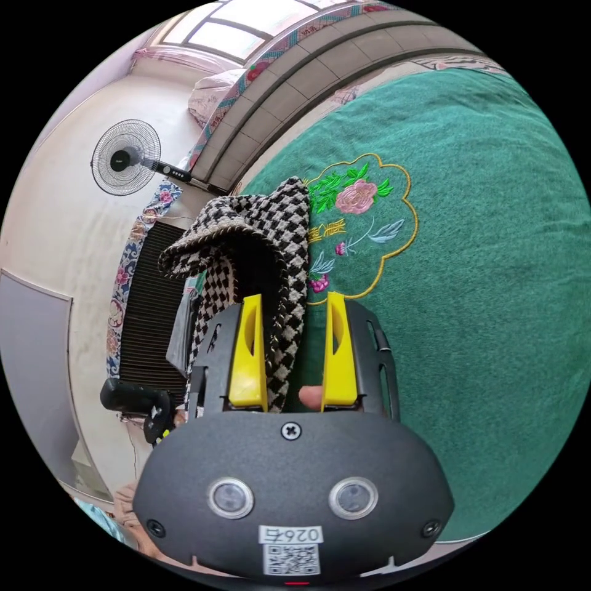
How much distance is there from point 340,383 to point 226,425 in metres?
0.046

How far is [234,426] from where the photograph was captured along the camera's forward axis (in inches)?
1.76

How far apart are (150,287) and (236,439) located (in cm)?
132.5

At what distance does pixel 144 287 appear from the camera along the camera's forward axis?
3.008ft

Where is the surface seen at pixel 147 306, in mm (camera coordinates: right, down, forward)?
(-989, 35, 930)

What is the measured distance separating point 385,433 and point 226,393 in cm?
6.0

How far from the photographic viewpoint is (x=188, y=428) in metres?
0.042

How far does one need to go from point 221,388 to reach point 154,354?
52.10 inches

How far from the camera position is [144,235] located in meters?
0.896

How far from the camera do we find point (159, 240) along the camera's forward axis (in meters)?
0.983

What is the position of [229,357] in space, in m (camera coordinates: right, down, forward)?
(-0.029, 0.026, 0.074)

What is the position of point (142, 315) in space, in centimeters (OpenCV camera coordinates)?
(-101.1, 9.7, 89.9)

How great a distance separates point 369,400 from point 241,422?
0.048 metres

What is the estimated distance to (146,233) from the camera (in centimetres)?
90.2

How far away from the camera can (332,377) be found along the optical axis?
0.066 metres

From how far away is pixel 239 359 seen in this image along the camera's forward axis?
0.074m

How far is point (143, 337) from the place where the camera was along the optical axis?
0.893m
